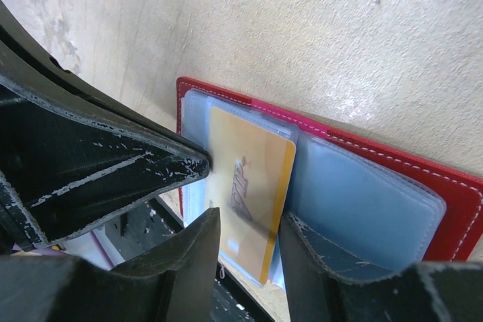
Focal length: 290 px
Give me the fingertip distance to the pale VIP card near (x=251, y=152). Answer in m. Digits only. 0.034
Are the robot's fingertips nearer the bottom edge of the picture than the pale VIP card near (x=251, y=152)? yes
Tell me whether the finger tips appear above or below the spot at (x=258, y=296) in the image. above
